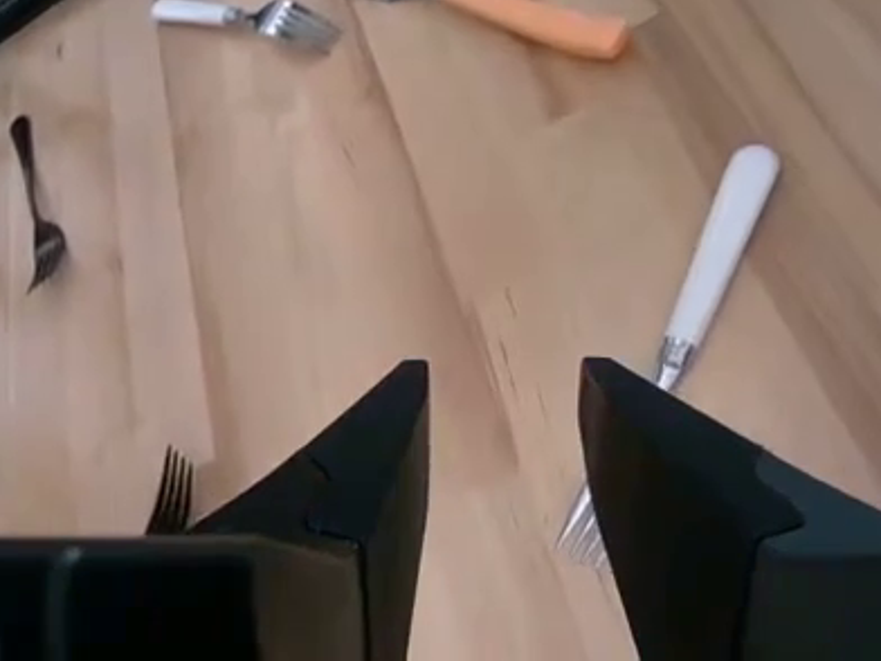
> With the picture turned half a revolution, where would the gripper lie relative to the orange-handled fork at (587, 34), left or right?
right
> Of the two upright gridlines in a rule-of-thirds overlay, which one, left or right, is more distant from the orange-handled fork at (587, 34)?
left
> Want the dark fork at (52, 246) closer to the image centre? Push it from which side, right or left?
left
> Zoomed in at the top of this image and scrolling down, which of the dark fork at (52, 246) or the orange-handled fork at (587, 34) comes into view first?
the orange-handled fork
